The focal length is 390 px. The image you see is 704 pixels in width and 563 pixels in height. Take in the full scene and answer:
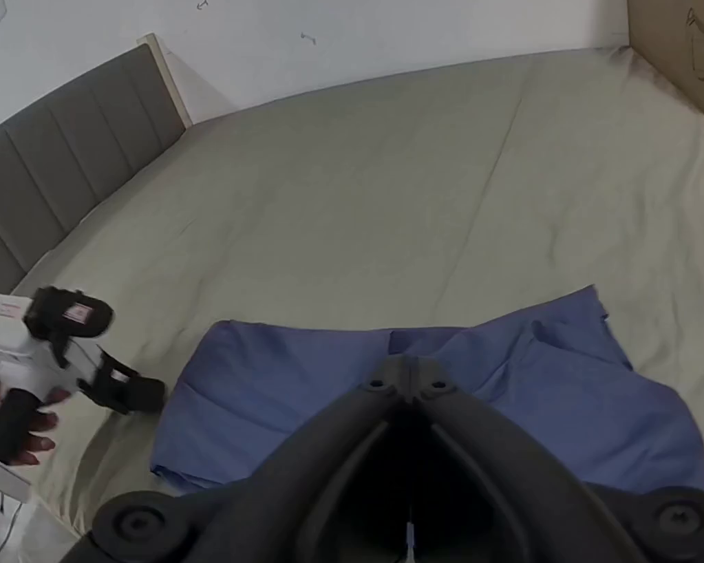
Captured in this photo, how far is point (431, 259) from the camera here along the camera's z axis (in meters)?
0.417

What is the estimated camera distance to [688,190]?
0.343 meters

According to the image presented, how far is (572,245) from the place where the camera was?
1.182 feet

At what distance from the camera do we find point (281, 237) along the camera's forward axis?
543mm

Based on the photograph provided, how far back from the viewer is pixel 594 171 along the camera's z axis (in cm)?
42.5

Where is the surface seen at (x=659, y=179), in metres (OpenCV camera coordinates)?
(0.381, -0.110, 0.372)

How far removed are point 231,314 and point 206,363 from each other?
7.7 centimetres

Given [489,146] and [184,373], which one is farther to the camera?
[489,146]

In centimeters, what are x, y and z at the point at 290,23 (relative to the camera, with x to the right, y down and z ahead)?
(-20.8, -75.2, 98.8)

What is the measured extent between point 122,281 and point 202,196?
0.243 metres

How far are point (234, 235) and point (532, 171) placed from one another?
1.474 feet

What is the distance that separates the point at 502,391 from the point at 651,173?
1.180 ft

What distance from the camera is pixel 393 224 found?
482 millimetres

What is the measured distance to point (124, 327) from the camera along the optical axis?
1.685ft

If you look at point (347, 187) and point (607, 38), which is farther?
point (607, 38)

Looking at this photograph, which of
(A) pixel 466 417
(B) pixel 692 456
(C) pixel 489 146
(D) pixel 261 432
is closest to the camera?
(A) pixel 466 417

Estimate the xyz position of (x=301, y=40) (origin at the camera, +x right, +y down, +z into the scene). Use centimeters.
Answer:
(-17.2, -71.2, 102.0)

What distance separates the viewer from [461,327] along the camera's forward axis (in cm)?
33.7

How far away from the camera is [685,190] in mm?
345

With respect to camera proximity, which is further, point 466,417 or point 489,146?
point 489,146

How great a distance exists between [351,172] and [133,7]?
1206mm

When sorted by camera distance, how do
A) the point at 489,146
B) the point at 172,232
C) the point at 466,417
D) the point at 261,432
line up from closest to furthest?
1. the point at 466,417
2. the point at 261,432
3. the point at 489,146
4. the point at 172,232

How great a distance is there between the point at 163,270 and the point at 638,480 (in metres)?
0.635
